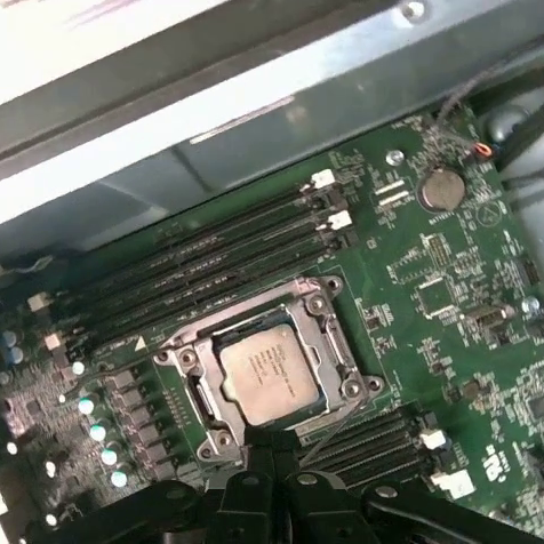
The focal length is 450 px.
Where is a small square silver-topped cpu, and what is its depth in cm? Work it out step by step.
Location: (268, 376)
Edge pixels: (224, 393), (305, 360)
Apparent span = sqrt((305 - 224)^2 + (393 - 360)^2) = 87 px
Physical span: about 4.4 cm
Depth = focal length * physical span / apparent span = 450 * 4.4 / 87 = 22.8 cm
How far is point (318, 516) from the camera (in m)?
0.096
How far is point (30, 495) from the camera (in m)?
0.238
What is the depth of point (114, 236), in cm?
23.2
